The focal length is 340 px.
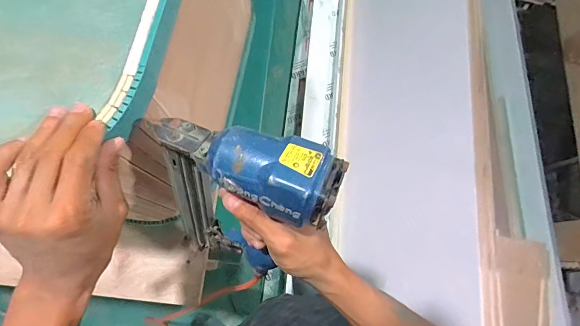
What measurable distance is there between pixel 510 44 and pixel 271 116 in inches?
35.87

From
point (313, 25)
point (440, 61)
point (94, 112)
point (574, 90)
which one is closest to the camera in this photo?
point (94, 112)

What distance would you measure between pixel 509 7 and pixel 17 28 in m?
1.33

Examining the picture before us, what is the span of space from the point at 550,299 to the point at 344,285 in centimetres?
83.4

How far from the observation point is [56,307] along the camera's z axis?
0.27 m

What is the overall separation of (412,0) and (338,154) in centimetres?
75.1

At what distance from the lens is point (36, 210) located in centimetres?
23.2

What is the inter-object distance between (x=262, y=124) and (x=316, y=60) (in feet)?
1.35

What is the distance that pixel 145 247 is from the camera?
617 millimetres

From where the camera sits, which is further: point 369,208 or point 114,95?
point 369,208

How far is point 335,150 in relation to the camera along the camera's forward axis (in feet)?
4.79

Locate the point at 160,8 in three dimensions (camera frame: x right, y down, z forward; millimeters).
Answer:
(-123, -146, 317)

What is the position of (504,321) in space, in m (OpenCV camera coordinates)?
(0.567, 0.418, 0.885)

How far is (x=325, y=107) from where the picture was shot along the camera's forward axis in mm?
1511

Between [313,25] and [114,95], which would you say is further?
[313,25]

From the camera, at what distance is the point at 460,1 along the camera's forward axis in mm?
1226

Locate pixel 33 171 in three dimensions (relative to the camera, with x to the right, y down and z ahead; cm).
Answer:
(-18.6, 0.6, 24.3)

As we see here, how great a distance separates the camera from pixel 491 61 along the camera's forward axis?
1.14 meters

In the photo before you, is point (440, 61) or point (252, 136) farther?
point (440, 61)

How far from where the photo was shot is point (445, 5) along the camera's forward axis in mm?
1296

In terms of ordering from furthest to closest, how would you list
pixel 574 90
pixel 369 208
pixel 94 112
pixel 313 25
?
pixel 313 25 > pixel 369 208 > pixel 574 90 > pixel 94 112

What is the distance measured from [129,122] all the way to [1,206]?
11.0 centimetres

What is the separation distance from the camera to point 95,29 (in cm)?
31.0
